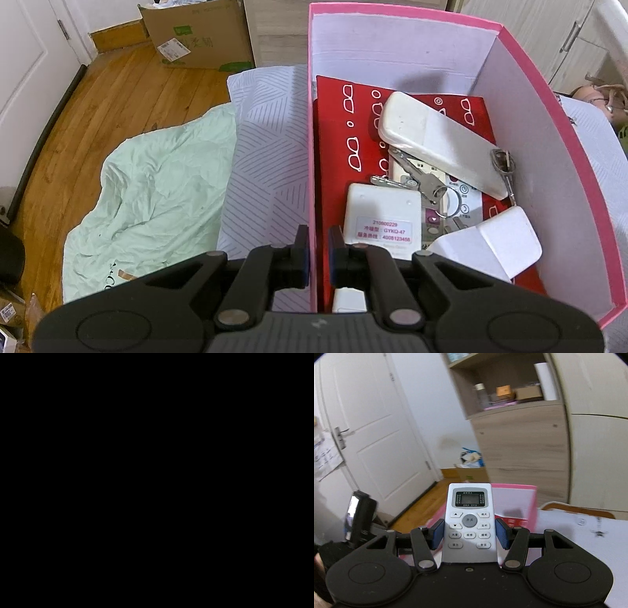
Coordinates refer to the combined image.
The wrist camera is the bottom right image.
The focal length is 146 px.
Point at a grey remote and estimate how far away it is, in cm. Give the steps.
Location: (469, 521)
Endpoints: (445, 523), (494, 523)
Size in pixels = 494 − 445 = 49 px
Physical size ≈ 4.5 cm
Depth = focal length × physical size ÷ size in pixels = 146 × 4.5 ÷ 49 = 13.4 cm
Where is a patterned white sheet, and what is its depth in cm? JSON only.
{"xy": [578, 529], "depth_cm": 27.2}
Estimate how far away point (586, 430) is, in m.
0.37
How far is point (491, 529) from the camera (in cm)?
12.3
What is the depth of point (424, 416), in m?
1.31
